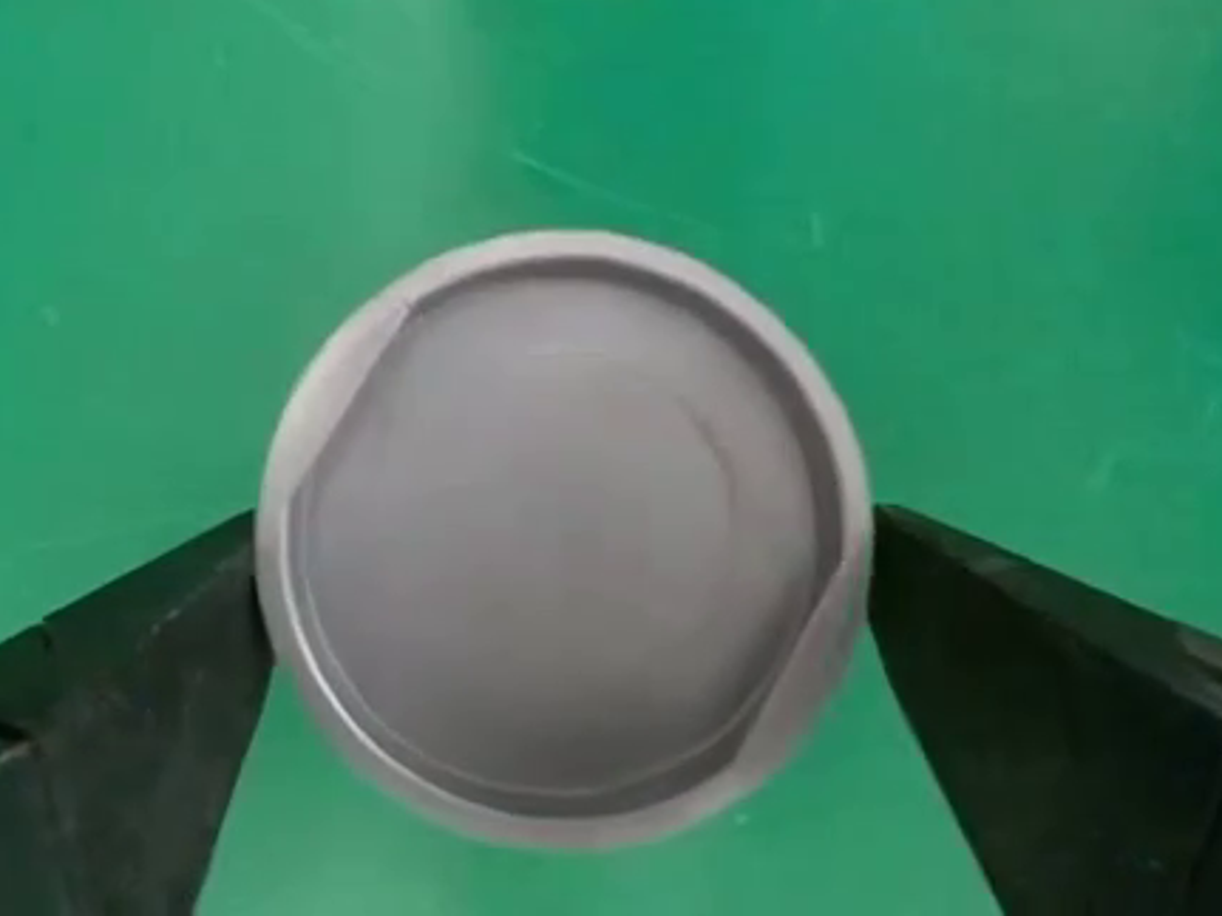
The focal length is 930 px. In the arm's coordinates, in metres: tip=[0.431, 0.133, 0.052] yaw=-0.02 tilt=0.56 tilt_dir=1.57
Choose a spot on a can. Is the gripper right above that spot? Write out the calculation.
Can: at (565, 534)
Spot straight below the gripper: (598, 566)
Offset right in the image ~ -0.004 m
Offset up in the image ~ 0.004 m
Image right, in the arm's axes = (cos(yaw), sin(yaw)) = (cos(-0.02), sin(-0.02)) = (1.000, -0.020)
Image up, in the arm's axes = (-sin(yaw), cos(yaw)) = (0.020, 1.000)
Move = offset right * image right + offset up * image up = -0.004 * (1.000, -0.020) + 0.004 * (0.020, 1.000) = (-0.004, 0.004) m
Target = tip + move = (0.431, 0.133) + (-0.004, 0.004) = (0.427, 0.137) m
Distance to move = sqrt((-0.004)**2 + 0.004**2) = 0.006 m
Lined up (within 0.02 m)? 0.006 < 0.02, so yes
